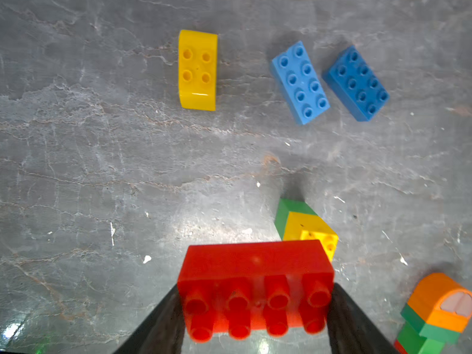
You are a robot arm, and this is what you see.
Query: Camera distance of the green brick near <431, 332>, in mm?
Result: The distance from the camera to the green brick near <431, 332> is 268 mm.
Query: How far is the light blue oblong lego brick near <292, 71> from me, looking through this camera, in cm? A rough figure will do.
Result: From where the picture was taken, the light blue oblong lego brick near <292, 71> is about 19 cm away.
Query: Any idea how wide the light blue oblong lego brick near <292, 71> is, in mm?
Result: To grasp the light blue oblong lego brick near <292, 71>, the gripper must open about 36 mm.
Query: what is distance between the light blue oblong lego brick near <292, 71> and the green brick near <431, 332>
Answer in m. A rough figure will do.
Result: The distance of the light blue oblong lego brick near <292, 71> from the green brick near <431, 332> is about 0.36 m.
